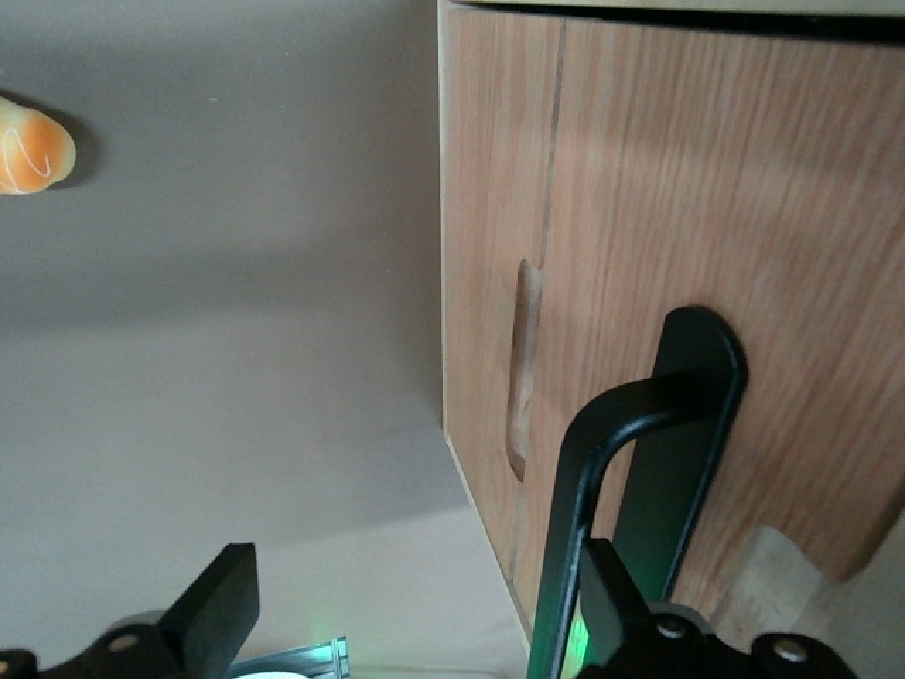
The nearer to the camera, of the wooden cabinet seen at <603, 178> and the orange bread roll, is the wooden cabinet.
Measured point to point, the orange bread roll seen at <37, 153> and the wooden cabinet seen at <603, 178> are 0.279m apart.
